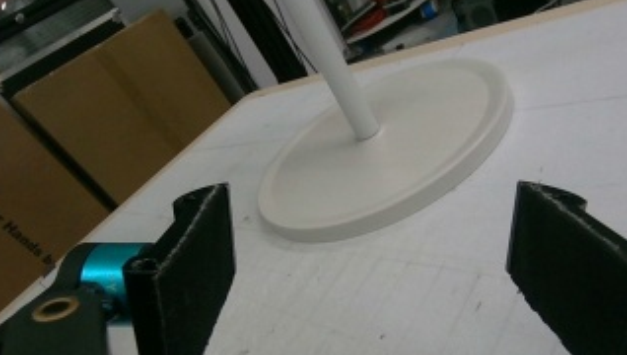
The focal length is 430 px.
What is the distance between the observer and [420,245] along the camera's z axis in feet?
0.732

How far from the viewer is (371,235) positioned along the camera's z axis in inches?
9.91

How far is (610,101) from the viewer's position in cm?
23.3

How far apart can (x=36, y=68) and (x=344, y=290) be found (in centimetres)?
200.7

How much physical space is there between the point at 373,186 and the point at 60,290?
21.7 centimetres

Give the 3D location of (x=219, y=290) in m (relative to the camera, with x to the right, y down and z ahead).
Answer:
(-0.021, 0.025, 0.095)

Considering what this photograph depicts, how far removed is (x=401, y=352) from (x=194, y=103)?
2059 millimetres

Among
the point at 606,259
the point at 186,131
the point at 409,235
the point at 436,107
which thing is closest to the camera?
the point at 606,259

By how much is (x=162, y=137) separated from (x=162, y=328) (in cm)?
206.2

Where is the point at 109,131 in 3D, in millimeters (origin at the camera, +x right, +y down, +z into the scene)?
(-874, -197, 1870)

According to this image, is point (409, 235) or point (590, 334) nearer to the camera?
point (590, 334)

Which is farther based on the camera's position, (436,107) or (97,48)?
(97,48)

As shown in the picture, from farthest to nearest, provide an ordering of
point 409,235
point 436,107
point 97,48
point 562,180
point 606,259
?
point 97,48 → point 436,107 → point 409,235 → point 562,180 → point 606,259

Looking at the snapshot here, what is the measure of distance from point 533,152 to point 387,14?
2.917 metres

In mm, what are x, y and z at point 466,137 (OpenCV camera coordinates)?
(94, -25, 260)

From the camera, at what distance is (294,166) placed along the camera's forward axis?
363 mm

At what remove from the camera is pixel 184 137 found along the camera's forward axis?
2068 millimetres

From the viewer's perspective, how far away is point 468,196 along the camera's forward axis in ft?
0.765

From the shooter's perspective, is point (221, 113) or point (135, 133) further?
point (221, 113)

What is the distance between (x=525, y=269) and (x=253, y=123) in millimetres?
510

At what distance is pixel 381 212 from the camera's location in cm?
24.8

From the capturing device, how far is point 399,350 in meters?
0.179

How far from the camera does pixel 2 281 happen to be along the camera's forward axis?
165.6cm
